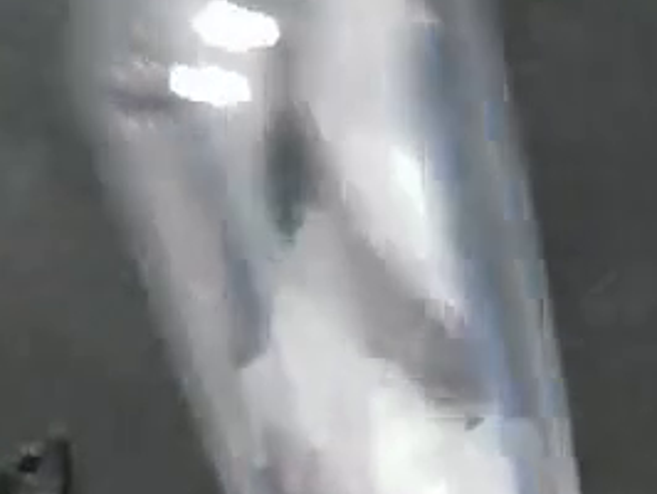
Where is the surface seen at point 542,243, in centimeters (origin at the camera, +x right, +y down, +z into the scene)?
(2.7, 0.0, 14.9)

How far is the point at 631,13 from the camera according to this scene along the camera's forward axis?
13.7cm

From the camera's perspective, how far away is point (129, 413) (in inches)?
6.51

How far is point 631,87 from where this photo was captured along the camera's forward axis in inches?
5.52

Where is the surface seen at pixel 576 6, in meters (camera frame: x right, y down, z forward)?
(0.028, -0.027, 0.137)

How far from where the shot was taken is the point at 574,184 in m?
0.146

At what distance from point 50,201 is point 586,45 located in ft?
0.231

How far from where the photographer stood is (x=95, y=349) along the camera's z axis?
16.1cm

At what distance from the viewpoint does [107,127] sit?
0.144m

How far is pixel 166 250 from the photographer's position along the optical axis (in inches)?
5.84

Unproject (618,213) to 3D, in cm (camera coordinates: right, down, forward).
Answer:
(3.6, -0.4, 14.7)

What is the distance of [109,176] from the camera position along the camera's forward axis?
148 millimetres

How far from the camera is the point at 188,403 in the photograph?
6.45 inches

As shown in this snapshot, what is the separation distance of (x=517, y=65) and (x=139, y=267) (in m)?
0.056
